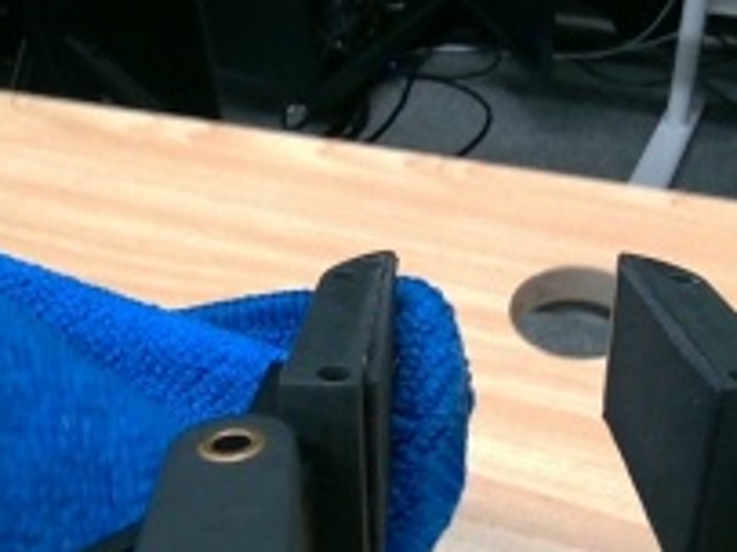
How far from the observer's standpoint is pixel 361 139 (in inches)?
64.50

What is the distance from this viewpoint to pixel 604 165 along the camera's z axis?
57.81 inches

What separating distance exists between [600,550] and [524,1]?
4.681 ft

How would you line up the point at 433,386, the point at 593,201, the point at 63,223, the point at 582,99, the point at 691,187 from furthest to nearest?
the point at 582,99
the point at 691,187
the point at 63,223
the point at 593,201
the point at 433,386

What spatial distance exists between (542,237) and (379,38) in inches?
59.01

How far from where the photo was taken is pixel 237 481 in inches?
2.57

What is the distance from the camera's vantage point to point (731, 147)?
57.81 inches

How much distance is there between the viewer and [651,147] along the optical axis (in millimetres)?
1439

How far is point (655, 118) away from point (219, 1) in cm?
88.1

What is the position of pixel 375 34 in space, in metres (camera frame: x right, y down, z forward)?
(0.020, -0.525, 1.733)

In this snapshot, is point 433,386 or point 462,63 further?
point 462,63

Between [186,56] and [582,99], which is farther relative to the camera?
[582,99]

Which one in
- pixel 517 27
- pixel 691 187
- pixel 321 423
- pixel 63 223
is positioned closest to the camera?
pixel 321 423

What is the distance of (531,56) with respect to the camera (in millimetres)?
1508

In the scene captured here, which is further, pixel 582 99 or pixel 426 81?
pixel 426 81

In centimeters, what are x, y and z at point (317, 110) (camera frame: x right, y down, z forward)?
(-9.6, -32.9, 159.7)

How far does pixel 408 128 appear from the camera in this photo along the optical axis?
5.412 feet

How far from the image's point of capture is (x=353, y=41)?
168.3 centimetres

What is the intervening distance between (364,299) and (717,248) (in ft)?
0.815

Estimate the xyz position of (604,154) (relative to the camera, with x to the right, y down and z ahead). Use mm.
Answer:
(459, -236, 1497)

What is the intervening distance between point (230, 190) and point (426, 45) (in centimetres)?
162.2

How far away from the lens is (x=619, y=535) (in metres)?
0.213

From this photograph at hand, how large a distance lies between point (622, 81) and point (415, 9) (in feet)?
1.641
